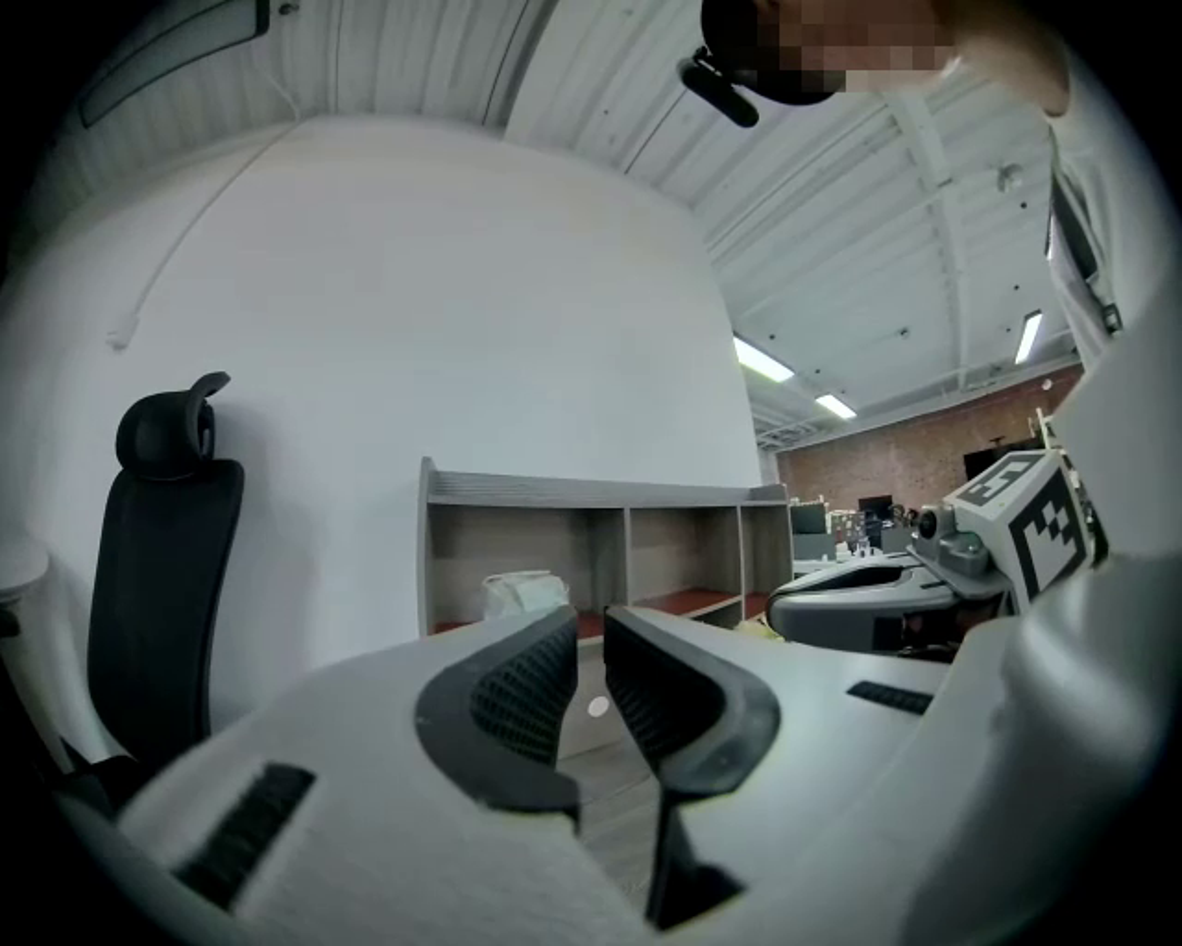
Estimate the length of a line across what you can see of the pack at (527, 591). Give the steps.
Actual size ≈ 13.5 cm
Edges: (483, 598), (568, 586)
Size in pixels = sqrt((568 - 483)^2 + (598 - 586)^2) = 86 px
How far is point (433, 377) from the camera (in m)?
0.472
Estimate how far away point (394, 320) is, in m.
0.450
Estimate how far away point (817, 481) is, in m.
4.065
